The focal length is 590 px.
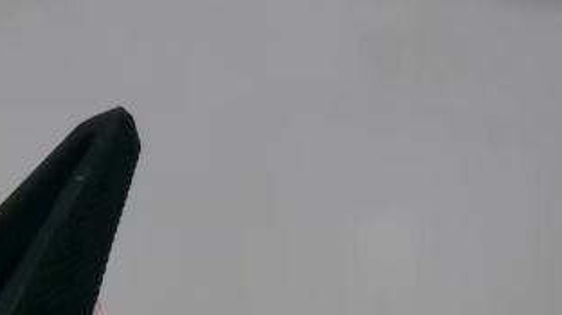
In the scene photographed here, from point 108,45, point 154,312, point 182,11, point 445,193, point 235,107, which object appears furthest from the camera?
point 182,11

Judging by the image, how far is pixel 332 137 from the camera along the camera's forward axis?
326 mm

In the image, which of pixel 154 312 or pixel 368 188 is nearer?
pixel 154 312

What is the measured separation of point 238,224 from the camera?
281 millimetres

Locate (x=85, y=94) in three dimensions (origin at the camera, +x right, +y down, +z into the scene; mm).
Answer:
(-114, -37, 351)

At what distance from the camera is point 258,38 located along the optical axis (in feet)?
1.299

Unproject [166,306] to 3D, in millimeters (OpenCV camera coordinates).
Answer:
(-47, 62, 248)

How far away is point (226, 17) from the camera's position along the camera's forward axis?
1.365 feet

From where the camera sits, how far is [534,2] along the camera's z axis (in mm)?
440

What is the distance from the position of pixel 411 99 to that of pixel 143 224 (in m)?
0.174

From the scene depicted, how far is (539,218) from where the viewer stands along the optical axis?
28.4 cm

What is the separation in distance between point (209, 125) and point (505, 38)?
0.221 metres

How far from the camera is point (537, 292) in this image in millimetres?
253

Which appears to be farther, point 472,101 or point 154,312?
point 472,101

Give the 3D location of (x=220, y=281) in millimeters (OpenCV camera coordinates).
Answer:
(-26, 54, 257)

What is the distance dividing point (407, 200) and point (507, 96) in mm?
116

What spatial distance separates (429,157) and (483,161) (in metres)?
0.030

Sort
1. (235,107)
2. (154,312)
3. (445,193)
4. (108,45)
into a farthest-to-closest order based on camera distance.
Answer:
(108,45) → (235,107) → (445,193) → (154,312)

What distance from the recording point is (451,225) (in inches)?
11.04

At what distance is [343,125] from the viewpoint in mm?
334

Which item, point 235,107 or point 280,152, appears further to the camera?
point 235,107

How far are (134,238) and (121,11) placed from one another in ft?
0.677

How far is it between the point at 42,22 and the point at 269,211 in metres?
0.230
